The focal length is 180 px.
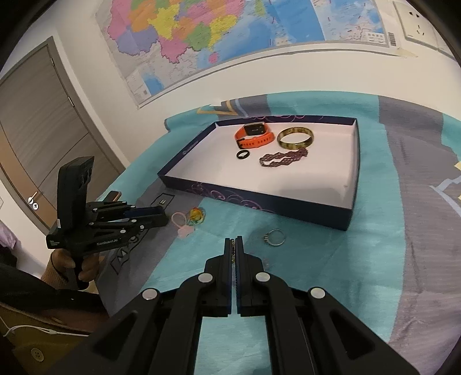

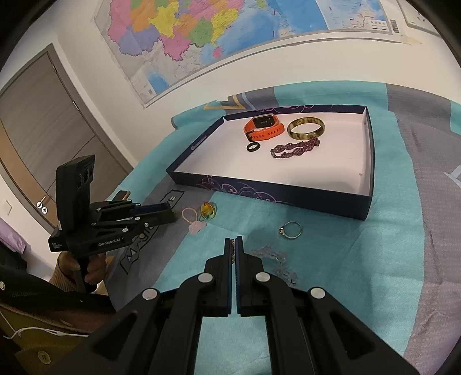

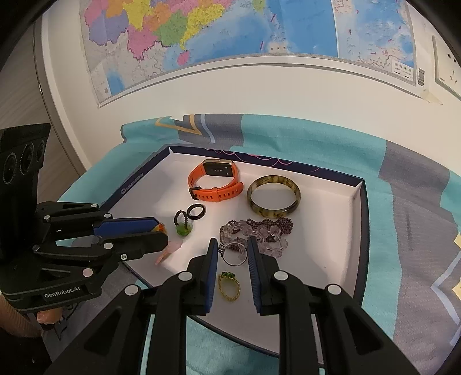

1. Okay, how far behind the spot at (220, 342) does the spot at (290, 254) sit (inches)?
Looks like 1.8 inches.
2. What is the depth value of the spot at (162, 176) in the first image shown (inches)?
I'd estimate 11.2 inches.
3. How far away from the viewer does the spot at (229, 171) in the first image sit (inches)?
10.6 inches or so.
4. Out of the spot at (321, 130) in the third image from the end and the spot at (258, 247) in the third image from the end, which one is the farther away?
The spot at (321, 130) in the third image from the end, it's more distant.
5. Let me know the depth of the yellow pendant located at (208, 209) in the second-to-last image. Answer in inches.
That's 8.4 inches.
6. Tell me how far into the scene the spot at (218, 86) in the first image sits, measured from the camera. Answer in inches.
Around 16.4 inches.
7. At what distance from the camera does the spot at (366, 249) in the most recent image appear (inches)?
I'd estimate 4.3 inches.
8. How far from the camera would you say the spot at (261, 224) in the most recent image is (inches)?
Roughly 6.9 inches.
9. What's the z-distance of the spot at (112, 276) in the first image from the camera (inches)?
Roughly 8.1 inches from the viewpoint.
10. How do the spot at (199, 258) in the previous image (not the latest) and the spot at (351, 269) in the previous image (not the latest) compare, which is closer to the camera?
The spot at (351, 269) in the previous image (not the latest), it seems.
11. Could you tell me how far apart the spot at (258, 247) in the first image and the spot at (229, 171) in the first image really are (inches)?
About 5.5 inches.
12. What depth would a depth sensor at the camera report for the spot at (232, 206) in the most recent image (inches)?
8.0 inches from the camera.
